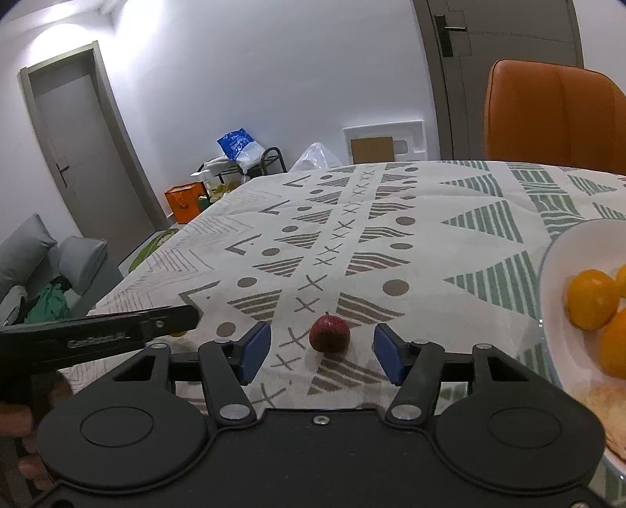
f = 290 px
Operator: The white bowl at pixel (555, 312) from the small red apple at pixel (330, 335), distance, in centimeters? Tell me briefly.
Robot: Straight line: 13.3 cm.
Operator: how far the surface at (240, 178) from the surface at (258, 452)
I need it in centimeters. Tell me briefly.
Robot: Best guess: 203.1 cm.
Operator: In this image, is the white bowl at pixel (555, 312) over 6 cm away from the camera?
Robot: Yep.
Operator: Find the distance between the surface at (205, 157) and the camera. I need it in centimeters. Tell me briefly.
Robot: About 207.3 cm.
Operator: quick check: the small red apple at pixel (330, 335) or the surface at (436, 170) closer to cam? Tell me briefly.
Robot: The small red apple at pixel (330, 335) is nearer.
